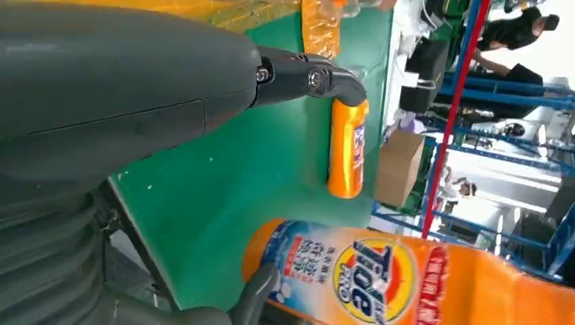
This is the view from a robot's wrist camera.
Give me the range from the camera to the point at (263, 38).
~15.4 inches
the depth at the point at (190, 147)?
~13.2 inches
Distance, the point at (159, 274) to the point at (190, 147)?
~6.0 inches
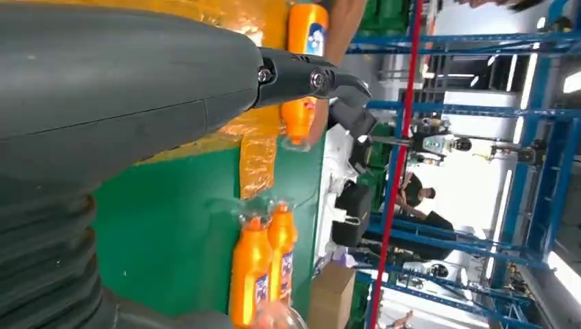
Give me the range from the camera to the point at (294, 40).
~22.5 inches
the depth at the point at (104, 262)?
~12.7 inches
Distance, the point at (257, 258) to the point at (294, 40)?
~16.3 inches
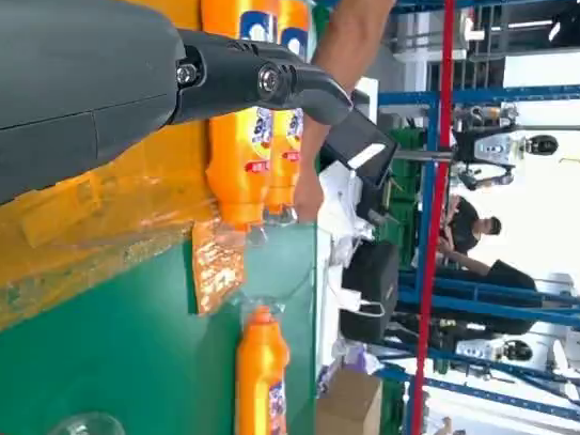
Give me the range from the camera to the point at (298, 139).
~24.2 inches
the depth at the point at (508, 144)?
~128.5 inches
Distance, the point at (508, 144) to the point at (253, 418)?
~123.6 inches
